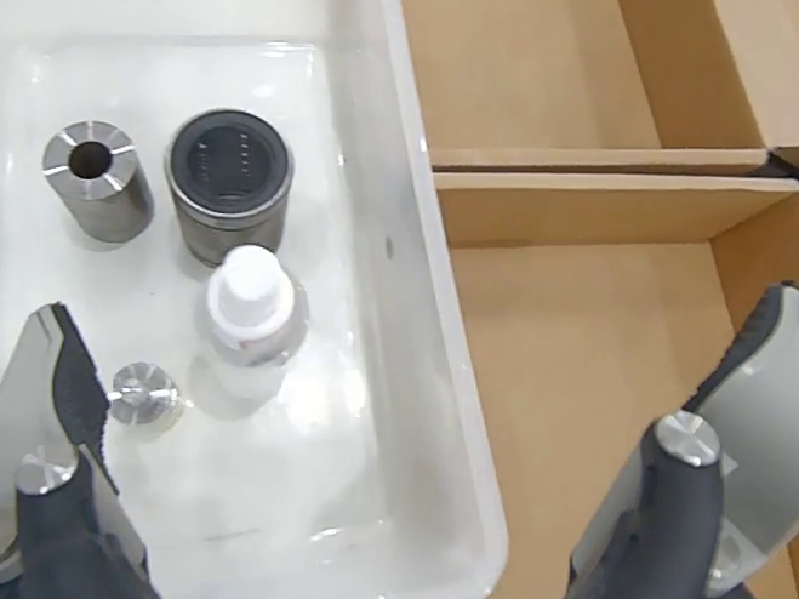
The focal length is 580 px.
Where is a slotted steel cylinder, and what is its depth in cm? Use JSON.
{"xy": [95, 186], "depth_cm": 24.2}
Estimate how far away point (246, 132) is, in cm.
24.8
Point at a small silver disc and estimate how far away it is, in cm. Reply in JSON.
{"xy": [143, 394], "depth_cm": 22.6}
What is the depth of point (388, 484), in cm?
27.7
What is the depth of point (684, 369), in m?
0.329
